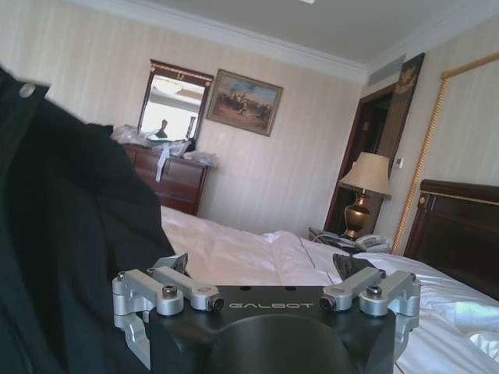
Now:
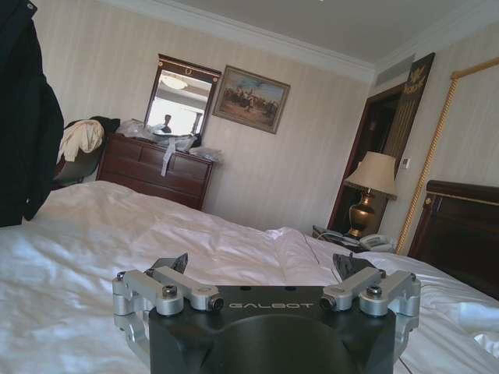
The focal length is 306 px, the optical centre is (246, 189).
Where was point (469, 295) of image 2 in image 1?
[466, 294]
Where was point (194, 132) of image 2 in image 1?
[188, 137]
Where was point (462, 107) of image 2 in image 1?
[453, 106]
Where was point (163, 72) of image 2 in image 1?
[155, 77]
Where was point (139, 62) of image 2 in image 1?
[131, 68]
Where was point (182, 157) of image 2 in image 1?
[176, 162]
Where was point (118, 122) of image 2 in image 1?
[112, 129]
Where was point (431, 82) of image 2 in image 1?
[422, 82]
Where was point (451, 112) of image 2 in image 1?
[442, 111]
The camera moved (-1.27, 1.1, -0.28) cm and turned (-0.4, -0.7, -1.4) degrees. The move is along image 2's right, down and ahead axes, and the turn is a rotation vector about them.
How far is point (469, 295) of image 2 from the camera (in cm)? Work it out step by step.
In image 1: (466, 294)
Lens distortion: small
Without the rotation = (466, 294) rotated by (0.4, 0.7, 1.4) degrees = (469, 298)
Parallax in y = 298 - 295 = 3 px, too small to triangulate
Depth ≈ 130.5 cm
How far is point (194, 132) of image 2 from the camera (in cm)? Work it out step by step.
In image 1: (188, 137)
Lens distortion: small
Without the rotation = (188, 137) rotated by (0.4, 0.7, 1.4) degrees = (193, 134)
Parallax in y = 134 - 132 = 2 px, too small to triangulate
Depth ≈ 365.7 cm
